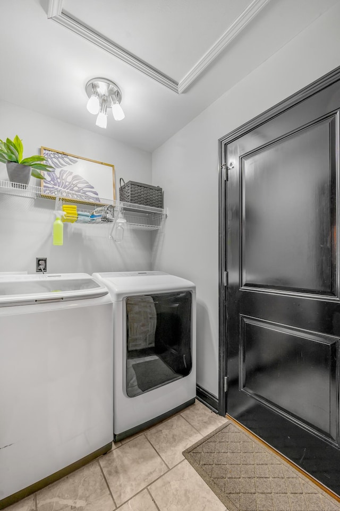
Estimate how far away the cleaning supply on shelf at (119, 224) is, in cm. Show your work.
Opposite edges: (121, 210), (115, 241)
True size ~ 31.7 cm
Size in pixels = sqrt((121 - 115)**2 + (241 - 210)**2) = 32 px
Focal length ~ 220 px
Depth = focal length * true size / size in pixels = 220 * 31.7 / 32 = 217.9 cm
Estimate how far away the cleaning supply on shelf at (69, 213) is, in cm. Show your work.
Opposite edges: (70, 204), (70, 222)
True size ~ 14.7 cm
Size in pixels = 222 - 204 = 18 px
Depth = focal length * true size / size in pixels = 220 * 14.7 / 18 = 179.7 cm
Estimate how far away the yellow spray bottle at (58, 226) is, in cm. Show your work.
Opposite edges: (58, 210), (57, 246)
True size ~ 28.8 cm
Size in pixels = sqrt((58 - 57)**2 + (246 - 210)**2) = 36 px
Depth = focal length * true size / size in pixels = 220 * 28.8 / 36 = 176.0 cm
